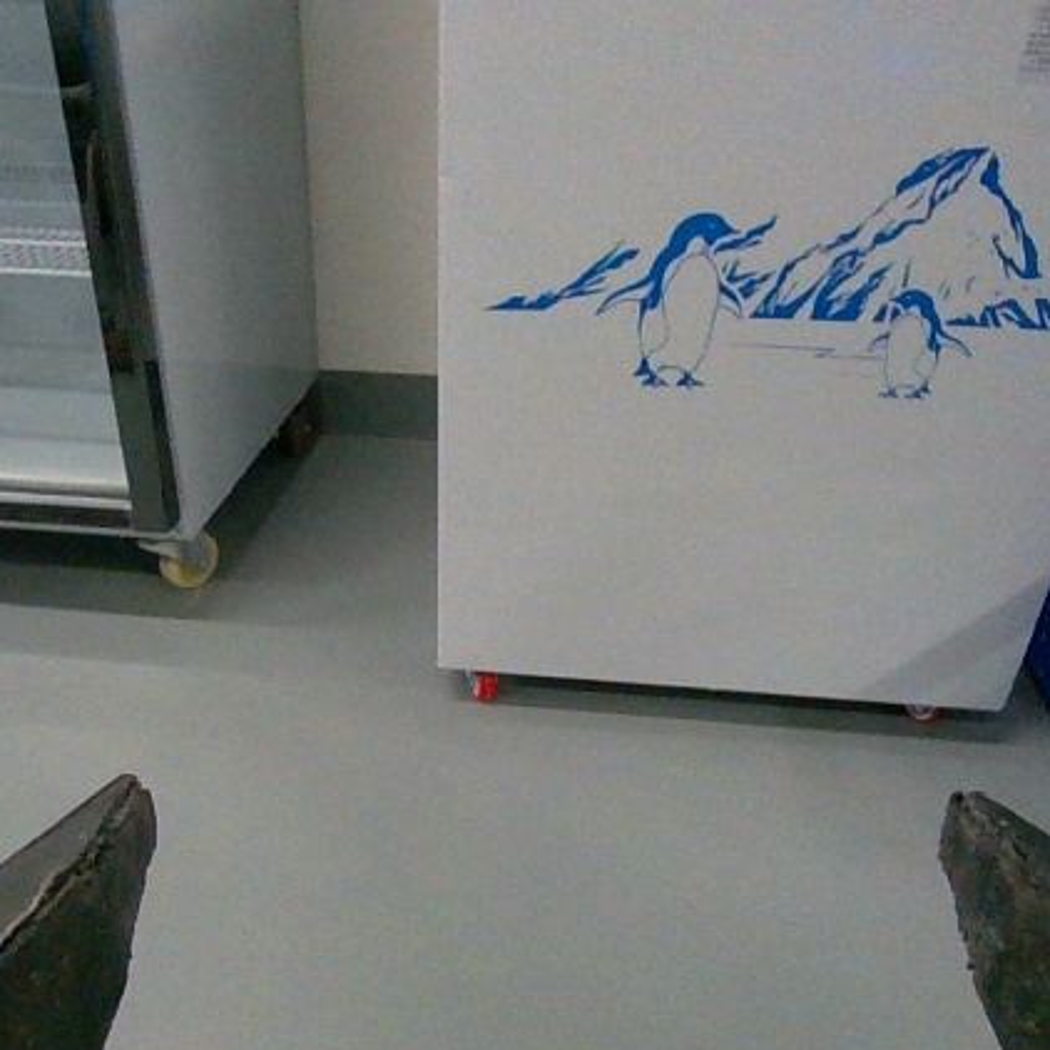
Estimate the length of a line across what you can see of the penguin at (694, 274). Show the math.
Actual span ≈ 10.9 cm
Edge pixels: (640, 360), (728, 221)
Apparent span = √((728 − 640)² + (360 − 221)²) = 165 px
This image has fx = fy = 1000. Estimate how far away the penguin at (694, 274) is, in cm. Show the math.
Distance from the camera = focal length × actual span / apparent span = 1000 × 10.9 / 165 = 66.1 cm
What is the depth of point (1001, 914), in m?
0.090
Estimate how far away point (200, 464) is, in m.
0.977
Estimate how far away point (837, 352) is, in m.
0.701
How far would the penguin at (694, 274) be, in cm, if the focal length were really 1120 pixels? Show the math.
Distance from the camera = focal length × actual span / apparent span = 1120 × 10.9 / 165 = 74.0 cm
